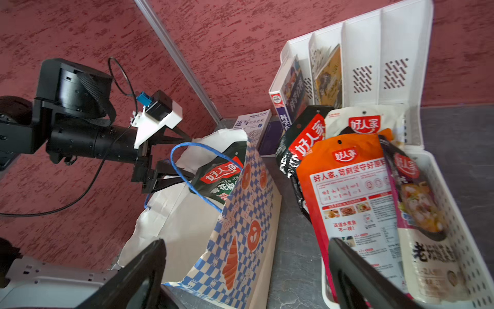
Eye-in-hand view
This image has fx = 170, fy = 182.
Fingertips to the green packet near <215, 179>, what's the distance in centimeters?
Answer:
33.4
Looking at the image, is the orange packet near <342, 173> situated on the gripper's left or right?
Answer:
right
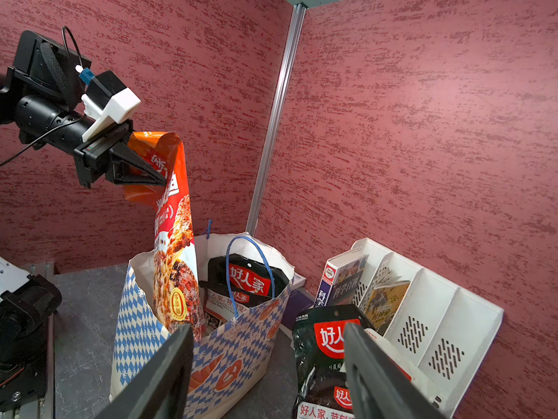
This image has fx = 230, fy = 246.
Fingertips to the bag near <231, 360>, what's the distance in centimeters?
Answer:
31.1
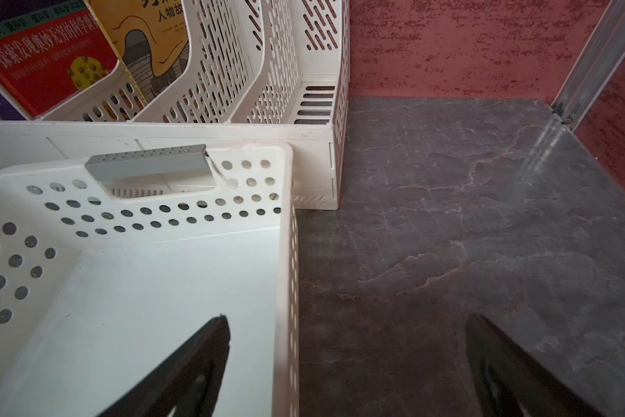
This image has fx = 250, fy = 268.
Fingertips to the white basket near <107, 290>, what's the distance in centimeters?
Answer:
21.4
